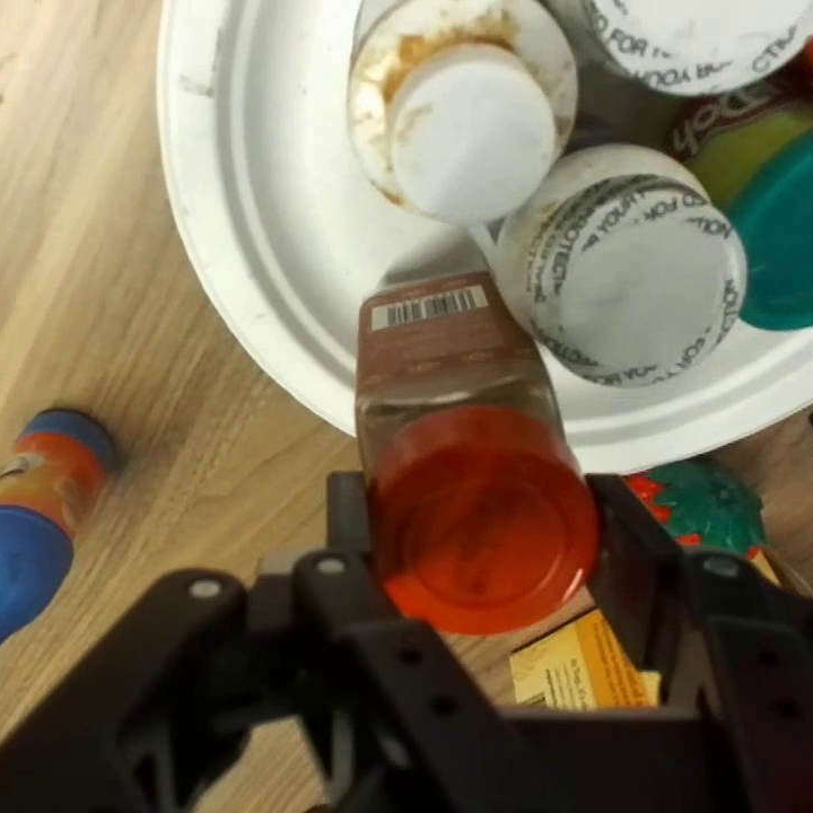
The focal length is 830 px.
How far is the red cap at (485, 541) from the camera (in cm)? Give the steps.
True size ≈ 4.4 cm
Opposite edges: (475, 407), (493, 633)
Apparent size = √((493 - 475)² + (633 - 407)²) = 227 px
Depth = focal length × true size / apparent size = 830 × 4.4 / 227 = 16.1 cm
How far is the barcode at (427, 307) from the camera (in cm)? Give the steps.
True size ≈ 2.9 cm
Opposite edges: (372, 319), (484, 295)
Apparent size = √((484 - 372)² + (319 - 295)²) = 115 px
Depth = focal length × true size / apparent size = 830 × 2.9 / 115 = 20.9 cm
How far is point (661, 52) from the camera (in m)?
0.134
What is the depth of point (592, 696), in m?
0.305
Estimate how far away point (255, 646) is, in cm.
11.5
